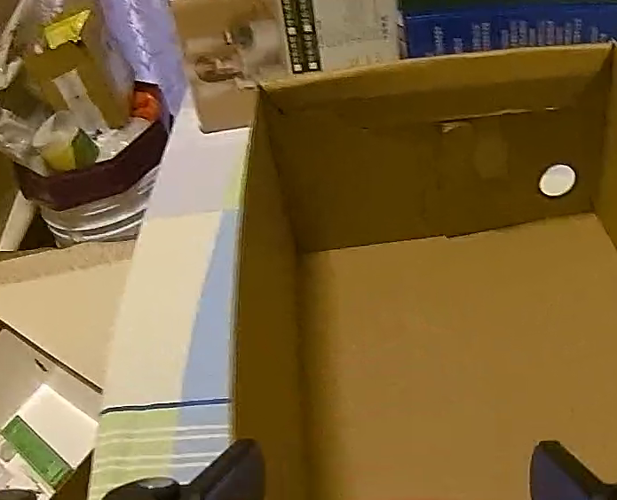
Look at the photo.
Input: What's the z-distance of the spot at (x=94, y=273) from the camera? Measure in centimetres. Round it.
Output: 92 cm
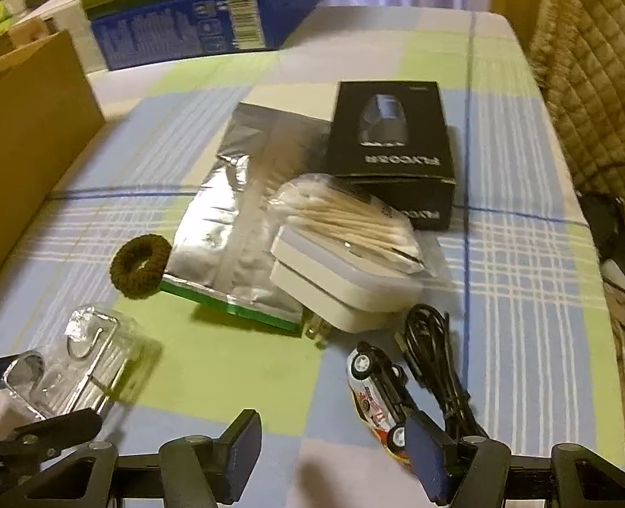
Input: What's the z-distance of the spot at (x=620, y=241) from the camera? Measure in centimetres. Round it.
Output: 59 cm
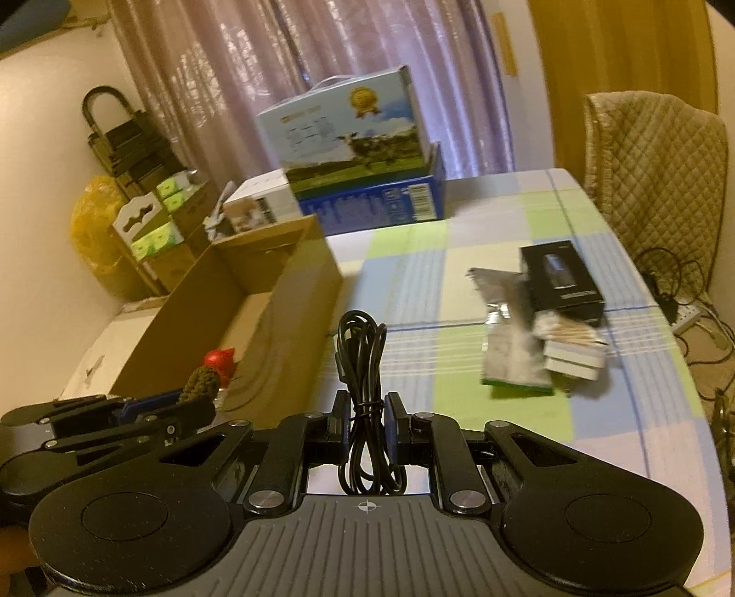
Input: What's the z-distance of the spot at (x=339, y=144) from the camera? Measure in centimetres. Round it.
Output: 56 cm
